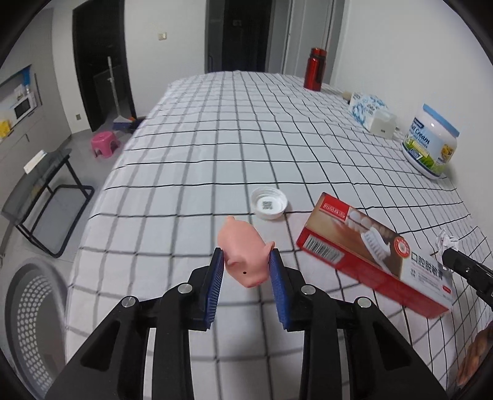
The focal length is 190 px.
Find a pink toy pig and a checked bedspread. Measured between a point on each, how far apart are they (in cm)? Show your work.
Pink toy pig: at (243, 257), depth: about 11.0 cm
Checked bedspread: at (234, 138), depth: about 29.9 cm
Offset across the image: about 14.3 cm
Depth offset = 29.9 - 11.0 = 18.9 cm
Straight-line distance = sqrt(offset across the image^2 + depth offset^2) = sqrt(14.3^2 + 18.9^2) = 23.7 cm
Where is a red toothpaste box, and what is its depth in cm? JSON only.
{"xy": [376, 255], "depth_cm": 13.2}
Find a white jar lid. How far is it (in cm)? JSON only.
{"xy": [269, 203], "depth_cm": 21.0}
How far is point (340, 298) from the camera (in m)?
0.142
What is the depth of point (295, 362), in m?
0.106
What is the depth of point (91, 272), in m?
0.135
